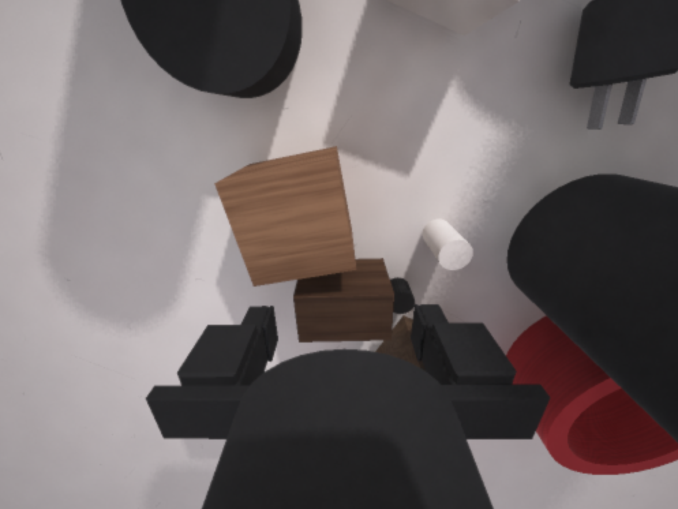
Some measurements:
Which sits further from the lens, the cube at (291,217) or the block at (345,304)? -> block
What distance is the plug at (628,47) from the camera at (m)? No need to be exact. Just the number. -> 0.10
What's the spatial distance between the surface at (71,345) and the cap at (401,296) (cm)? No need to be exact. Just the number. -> 23
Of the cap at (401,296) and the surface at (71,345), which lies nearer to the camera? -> cap at (401,296)
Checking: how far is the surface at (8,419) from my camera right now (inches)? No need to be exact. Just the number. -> 9
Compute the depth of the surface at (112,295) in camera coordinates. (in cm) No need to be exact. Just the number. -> 18
